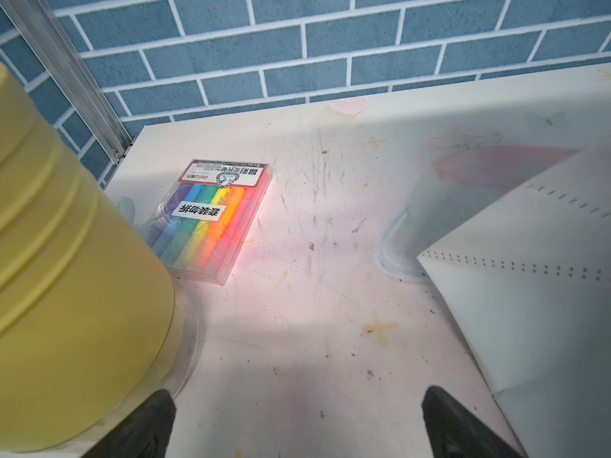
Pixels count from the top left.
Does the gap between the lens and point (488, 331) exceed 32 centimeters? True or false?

false

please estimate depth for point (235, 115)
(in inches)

16 inches

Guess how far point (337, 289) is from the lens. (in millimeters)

198 millimeters

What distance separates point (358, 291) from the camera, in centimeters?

20 centimeters

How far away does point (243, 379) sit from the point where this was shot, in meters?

0.16 meters

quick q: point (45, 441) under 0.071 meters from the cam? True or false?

false

